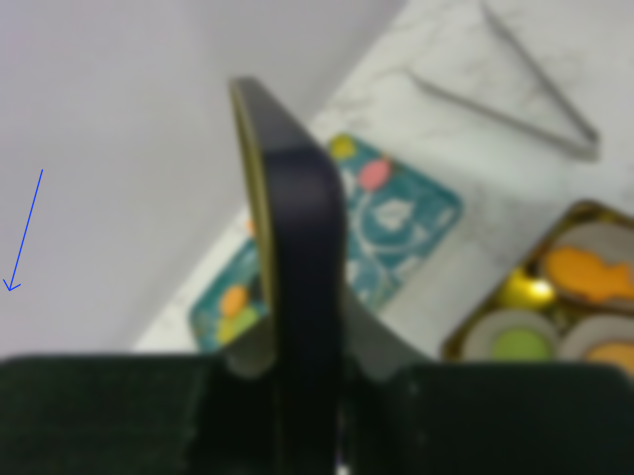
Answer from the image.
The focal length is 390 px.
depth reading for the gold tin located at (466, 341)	32cm
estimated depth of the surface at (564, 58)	42cm
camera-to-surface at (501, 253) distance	37cm
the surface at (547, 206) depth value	36cm
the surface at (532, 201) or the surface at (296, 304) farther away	The surface at (532, 201)
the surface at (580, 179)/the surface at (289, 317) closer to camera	The surface at (289, 317)
